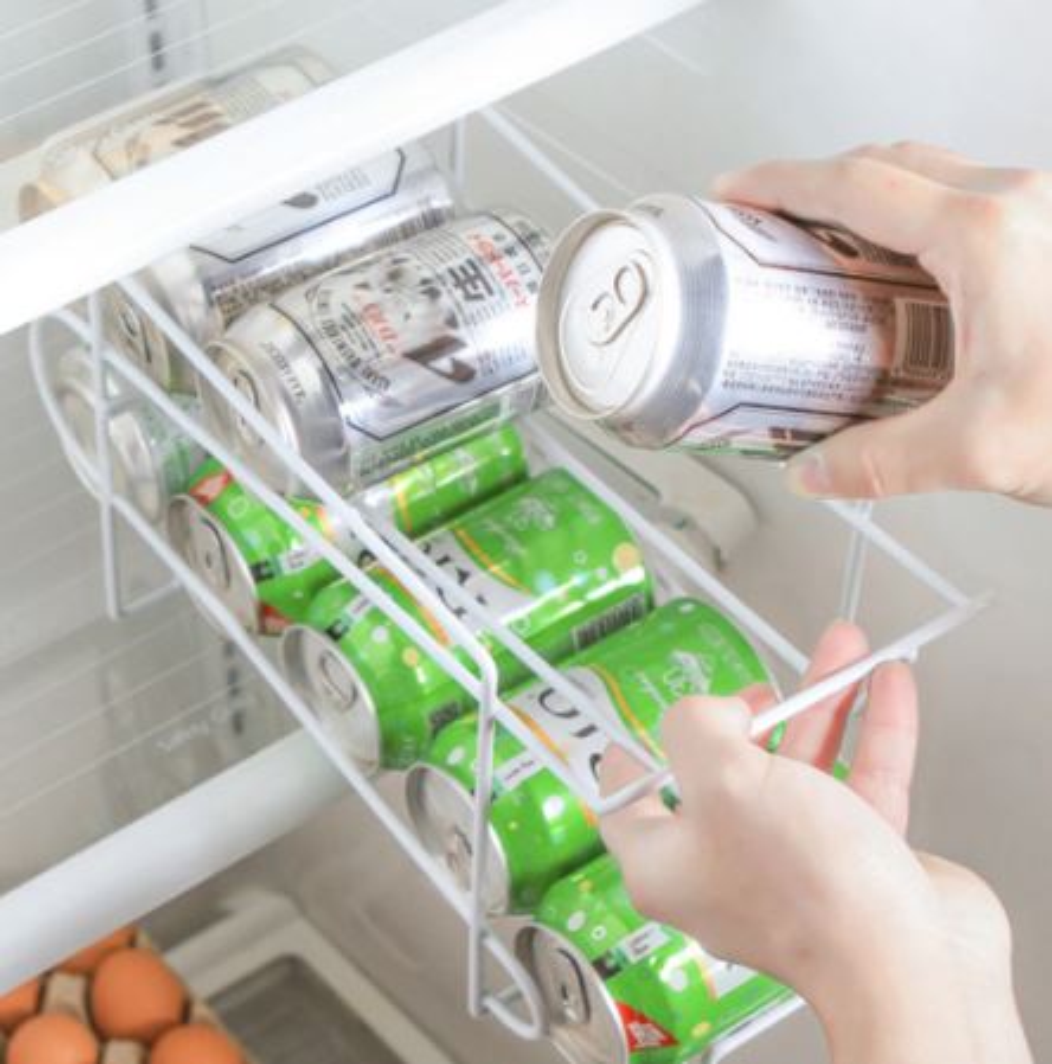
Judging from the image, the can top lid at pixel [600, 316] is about 55 mm long.
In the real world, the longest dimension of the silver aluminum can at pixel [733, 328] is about 110 mm.
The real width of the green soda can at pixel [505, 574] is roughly 53 mm.
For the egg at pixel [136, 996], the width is 36 mm.
